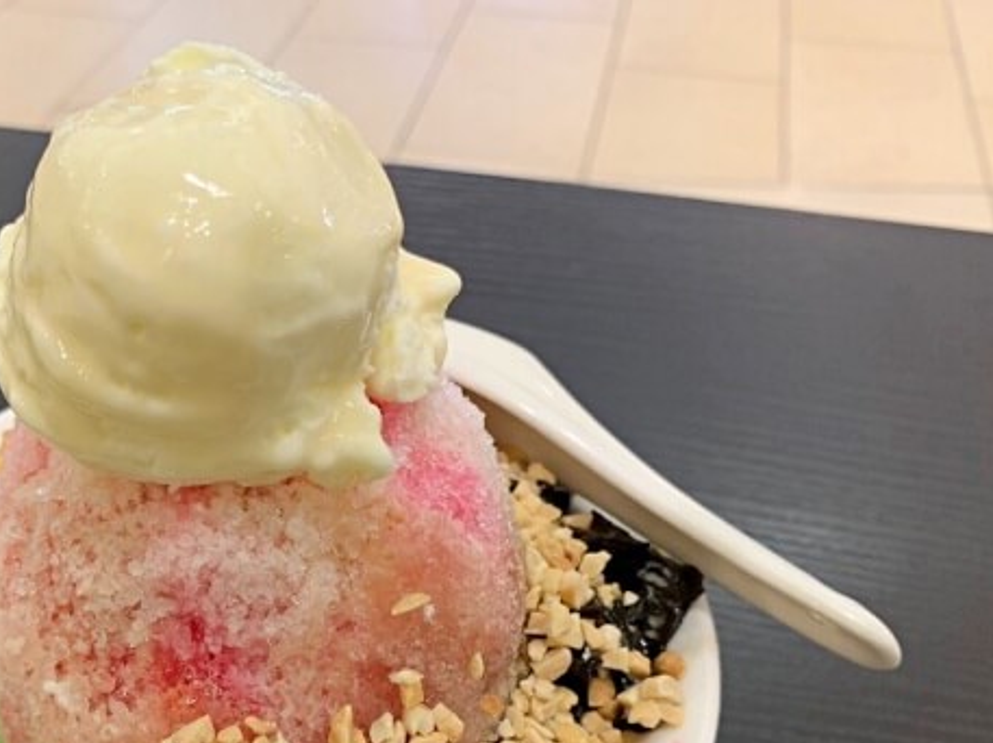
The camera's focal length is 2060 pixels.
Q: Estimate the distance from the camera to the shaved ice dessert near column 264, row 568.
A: 33.8 cm
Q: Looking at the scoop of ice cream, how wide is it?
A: 6.8 cm
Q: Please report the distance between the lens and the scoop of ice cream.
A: 30.6 cm
